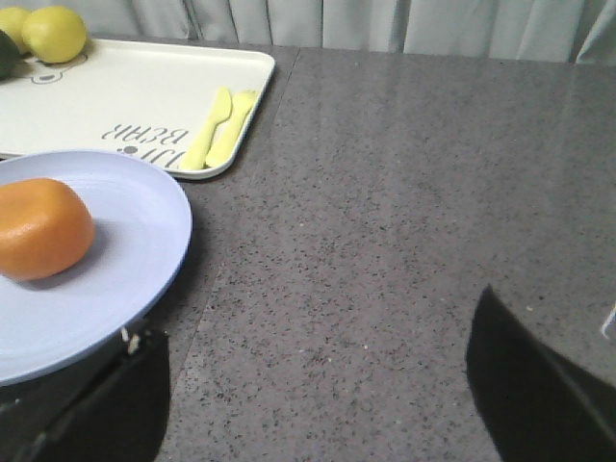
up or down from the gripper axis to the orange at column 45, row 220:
Down
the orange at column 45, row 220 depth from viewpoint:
317 mm
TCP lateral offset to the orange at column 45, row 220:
Left: 177 mm
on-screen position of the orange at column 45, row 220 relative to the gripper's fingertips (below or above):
Above
